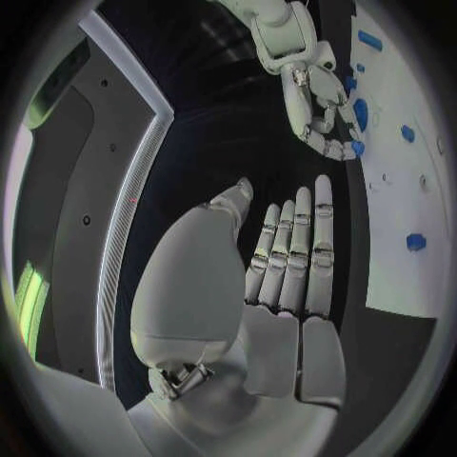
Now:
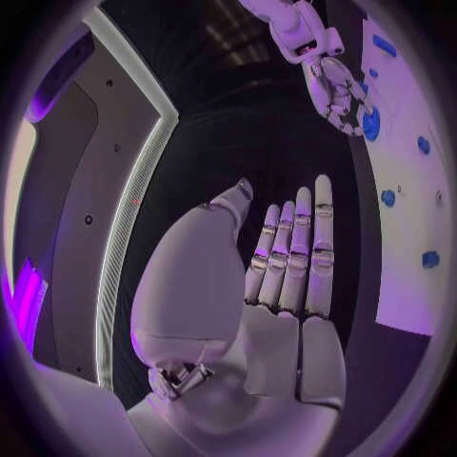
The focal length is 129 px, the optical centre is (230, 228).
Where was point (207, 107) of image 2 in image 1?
[202, 104]
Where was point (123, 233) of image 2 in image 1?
[121, 233]
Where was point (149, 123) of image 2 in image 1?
[144, 121]
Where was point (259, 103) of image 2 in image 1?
[254, 99]
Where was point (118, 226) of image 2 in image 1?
[116, 225]
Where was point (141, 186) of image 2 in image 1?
[138, 184]
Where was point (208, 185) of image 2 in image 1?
[205, 182]
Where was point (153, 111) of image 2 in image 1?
[148, 110]
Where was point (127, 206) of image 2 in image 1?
[124, 205]
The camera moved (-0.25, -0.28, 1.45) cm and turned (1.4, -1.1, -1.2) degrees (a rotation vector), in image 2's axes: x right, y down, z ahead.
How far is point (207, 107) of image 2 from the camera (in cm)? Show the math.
Match in image 1: (202, 104)
Lens distortion: too large to triangulate
Depth by eye ~ 124.9 cm
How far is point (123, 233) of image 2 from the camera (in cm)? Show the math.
Match in image 1: (121, 233)
Lens distortion: too large to triangulate
Depth by eye ~ 119.4 cm
